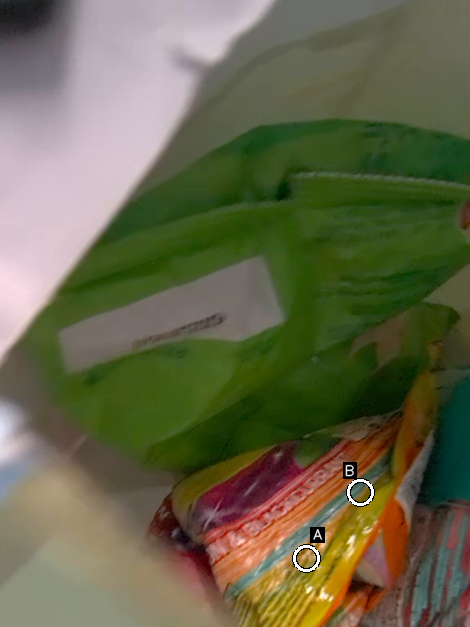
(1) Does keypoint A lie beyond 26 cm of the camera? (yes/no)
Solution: no
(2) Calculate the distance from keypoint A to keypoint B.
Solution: around 2.5 cm
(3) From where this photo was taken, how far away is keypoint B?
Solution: around 16.0 cm
